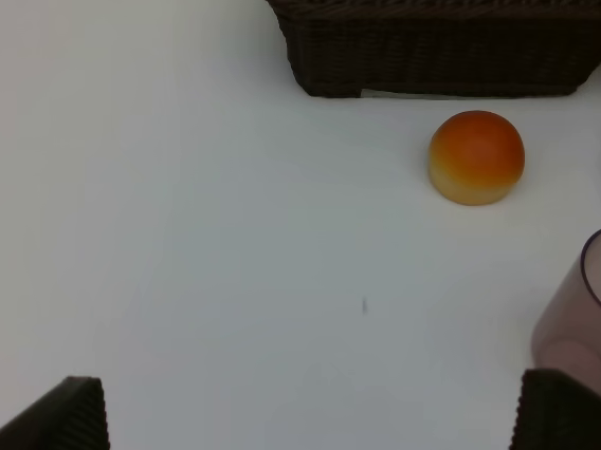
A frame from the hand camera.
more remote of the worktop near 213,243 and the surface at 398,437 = The worktop near 213,243.
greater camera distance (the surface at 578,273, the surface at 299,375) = The surface at 299,375.
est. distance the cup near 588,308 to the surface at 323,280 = 0.168 m.
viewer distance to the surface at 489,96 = 0.523 m.
